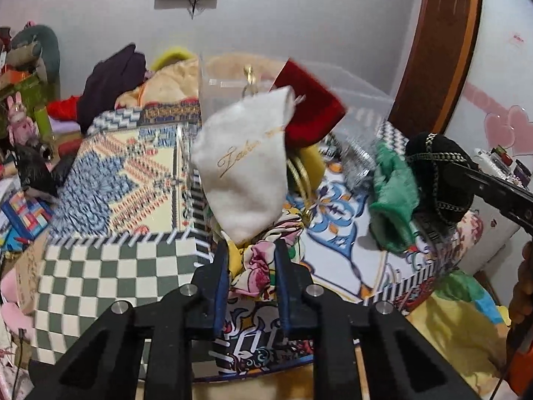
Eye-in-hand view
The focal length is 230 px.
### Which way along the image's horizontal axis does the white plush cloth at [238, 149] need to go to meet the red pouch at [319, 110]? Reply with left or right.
Right.

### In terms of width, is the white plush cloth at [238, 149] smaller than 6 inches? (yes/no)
Yes.

